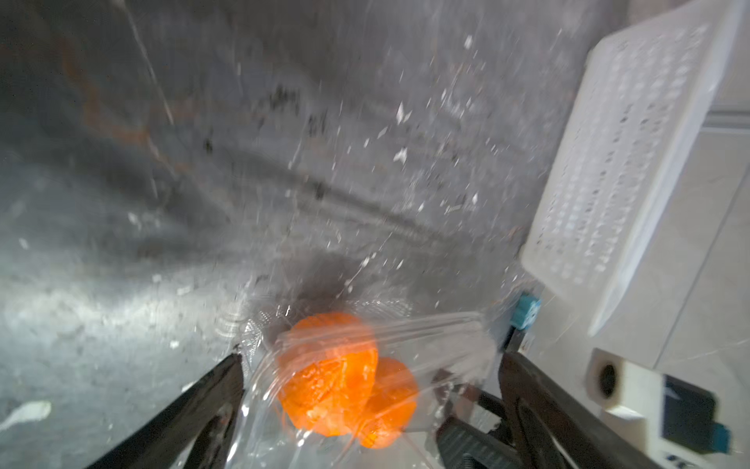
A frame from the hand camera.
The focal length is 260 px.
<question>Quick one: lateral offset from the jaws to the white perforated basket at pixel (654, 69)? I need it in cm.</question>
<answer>27.6cm right</answer>
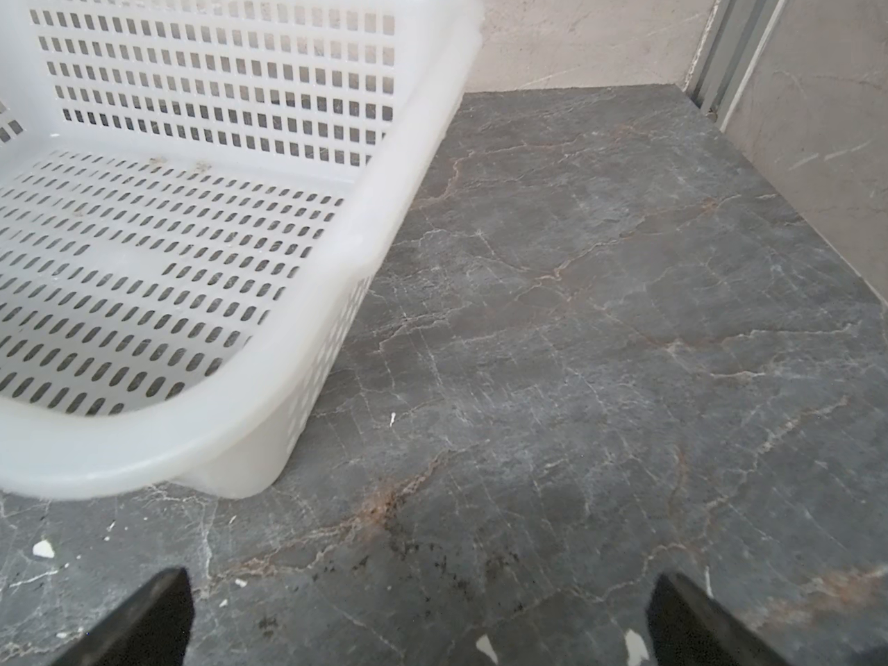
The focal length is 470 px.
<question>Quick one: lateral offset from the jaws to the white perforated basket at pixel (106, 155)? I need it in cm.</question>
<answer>22.3cm left</answer>
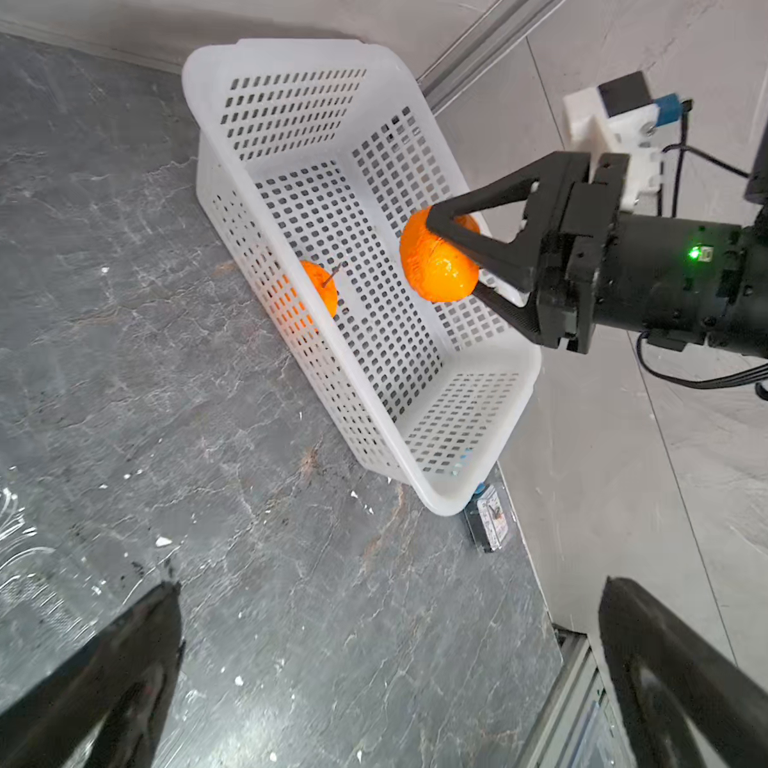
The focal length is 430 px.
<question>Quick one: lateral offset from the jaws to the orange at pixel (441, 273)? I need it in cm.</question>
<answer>2.7cm right</answer>
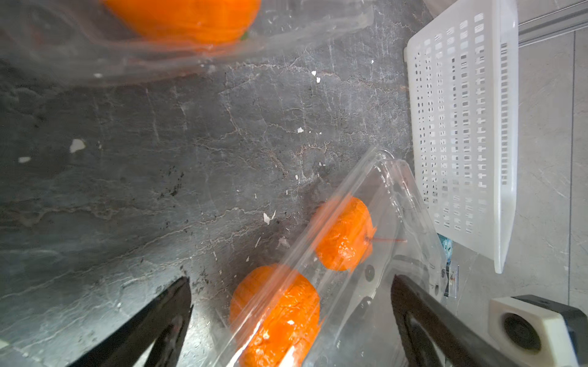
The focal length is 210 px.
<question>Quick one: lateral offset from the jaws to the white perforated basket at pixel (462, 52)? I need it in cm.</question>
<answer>19.8cm right</answer>
